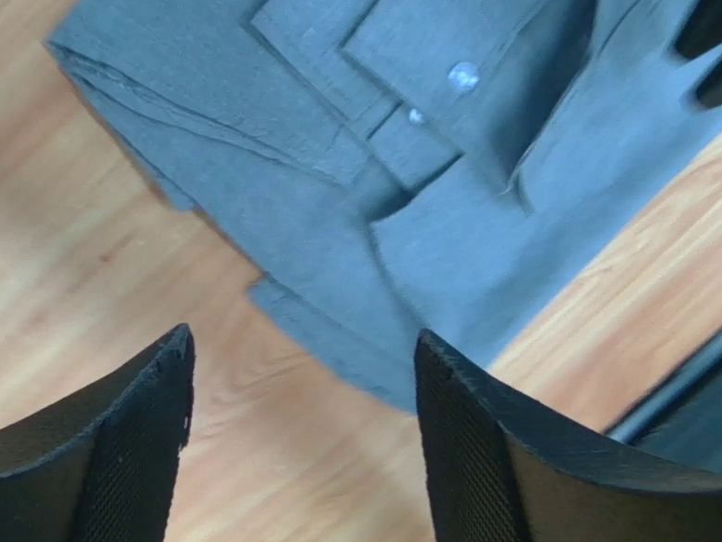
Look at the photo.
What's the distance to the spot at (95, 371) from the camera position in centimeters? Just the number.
25.3
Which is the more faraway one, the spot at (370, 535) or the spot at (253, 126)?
spot at (370, 535)
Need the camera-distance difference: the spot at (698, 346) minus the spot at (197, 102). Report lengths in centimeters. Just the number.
12.9
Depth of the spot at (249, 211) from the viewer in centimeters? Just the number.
24.7
